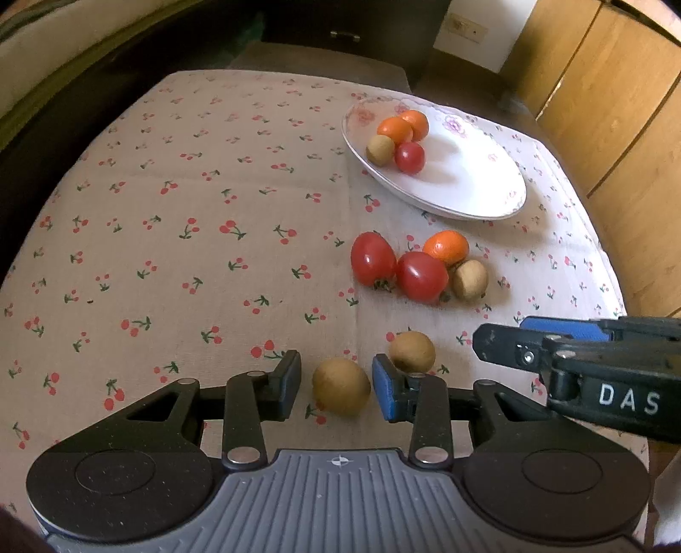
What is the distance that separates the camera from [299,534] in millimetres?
40

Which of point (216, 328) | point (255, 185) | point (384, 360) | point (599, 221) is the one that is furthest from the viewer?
point (599, 221)

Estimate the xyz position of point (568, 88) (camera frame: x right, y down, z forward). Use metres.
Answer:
(0.776, -0.673, 0.704)

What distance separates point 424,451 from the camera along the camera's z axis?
62 mm

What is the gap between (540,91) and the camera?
0.86m

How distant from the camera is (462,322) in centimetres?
21.1

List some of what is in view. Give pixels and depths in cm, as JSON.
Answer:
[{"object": "brown longan", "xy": [341, 391], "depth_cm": 14.2}, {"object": "cloth-covered counter", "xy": [170, 255], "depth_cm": 18.7}]

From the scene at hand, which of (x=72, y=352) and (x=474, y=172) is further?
(x=474, y=172)

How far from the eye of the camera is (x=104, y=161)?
213 millimetres

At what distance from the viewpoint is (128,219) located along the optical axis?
0.629 ft

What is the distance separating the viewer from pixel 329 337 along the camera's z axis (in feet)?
0.61

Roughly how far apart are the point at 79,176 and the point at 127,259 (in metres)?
0.12

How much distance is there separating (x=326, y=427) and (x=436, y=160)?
26.8 centimetres

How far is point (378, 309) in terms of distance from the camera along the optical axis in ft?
0.67

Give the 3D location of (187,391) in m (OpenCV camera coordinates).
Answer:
(-0.046, 0.032, 0.086)

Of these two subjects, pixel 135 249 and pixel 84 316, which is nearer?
pixel 84 316

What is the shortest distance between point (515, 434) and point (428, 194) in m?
0.23

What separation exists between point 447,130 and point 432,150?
0.04m
